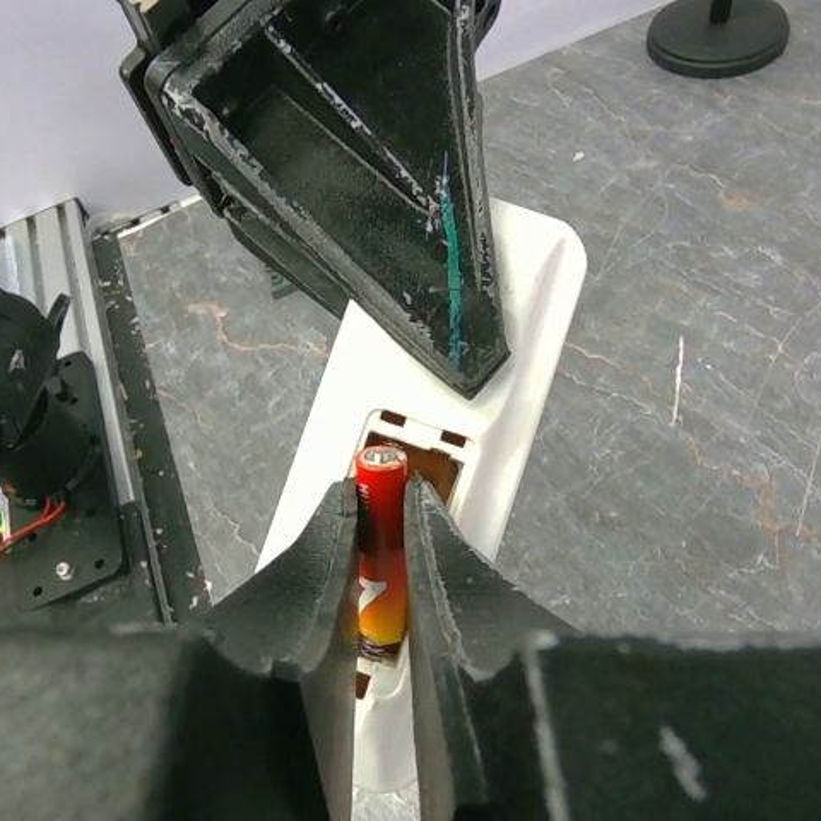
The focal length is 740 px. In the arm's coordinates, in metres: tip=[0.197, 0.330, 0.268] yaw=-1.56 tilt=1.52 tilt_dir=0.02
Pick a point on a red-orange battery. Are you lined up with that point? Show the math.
Red-orange battery: pixel (380, 466)
Where the gripper would land if lowered straight down: (382, 497)
Gap right in the image ≈ 0.002 m
Gap up in the image ≈ 0.001 m
Image right, in the arm's axes = (cos(yaw), sin(yaw)) = (cos(-1.56), sin(-1.56)) = (0.011, -1.000)
Image up, in the arm's axes = (-sin(yaw), cos(yaw)) = (1.000, 0.011)
Move = gap right × image right + gap up × image up = 0.002 × (0.011, -1.000) + 0.001 × (1.000, 0.011) = (0.001, -0.002) m
Goal = tip + move = (0.197, 0.330) + (0.001, -0.002) = (0.198, 0.328) m
Length of the move = √(0.001² + (-0.002)²) = 0.002 m
Lined up (within 0.02 m)? 0.002 < 0.02, so yes
